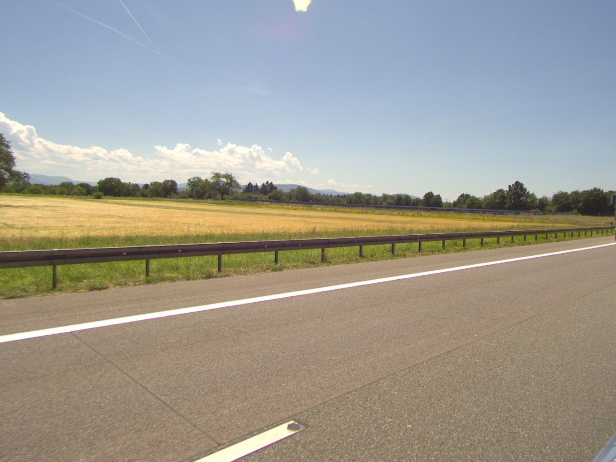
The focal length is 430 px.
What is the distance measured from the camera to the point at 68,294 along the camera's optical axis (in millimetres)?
7625

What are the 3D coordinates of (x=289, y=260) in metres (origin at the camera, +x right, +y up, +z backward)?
(-0.61, -0.96, -14.38)

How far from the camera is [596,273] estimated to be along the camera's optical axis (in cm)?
1137

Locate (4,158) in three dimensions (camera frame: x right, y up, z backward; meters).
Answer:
(-46.83, 10.75, -63.53)

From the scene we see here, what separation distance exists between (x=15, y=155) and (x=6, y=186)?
9.96 metres

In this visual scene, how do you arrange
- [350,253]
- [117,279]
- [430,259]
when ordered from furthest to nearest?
[350,253] > [430,259] > [117,279]

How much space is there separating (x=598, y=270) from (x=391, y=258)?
5.78m

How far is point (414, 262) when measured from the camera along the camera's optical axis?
1369 centimetres

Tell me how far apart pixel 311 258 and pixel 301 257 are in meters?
0.61

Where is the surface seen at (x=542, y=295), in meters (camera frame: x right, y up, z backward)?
(4.41, -1.16, -8.26)

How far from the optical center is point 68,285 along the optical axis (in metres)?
9.23

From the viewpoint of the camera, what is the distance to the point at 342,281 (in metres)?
9.61

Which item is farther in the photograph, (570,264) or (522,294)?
(570,264)

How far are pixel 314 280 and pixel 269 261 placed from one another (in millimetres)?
4229

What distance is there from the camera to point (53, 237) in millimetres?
16092

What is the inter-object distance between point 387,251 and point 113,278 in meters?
10.6

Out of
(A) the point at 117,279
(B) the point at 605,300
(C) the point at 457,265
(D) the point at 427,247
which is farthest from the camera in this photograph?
(D) the point at 427,247

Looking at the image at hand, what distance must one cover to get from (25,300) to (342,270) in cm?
710

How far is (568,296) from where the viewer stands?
8098 millimetres

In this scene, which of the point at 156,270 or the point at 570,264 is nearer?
the point at 156,270

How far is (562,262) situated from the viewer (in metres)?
13.9

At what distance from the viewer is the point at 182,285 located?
882cm

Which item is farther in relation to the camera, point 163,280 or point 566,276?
point 566,276
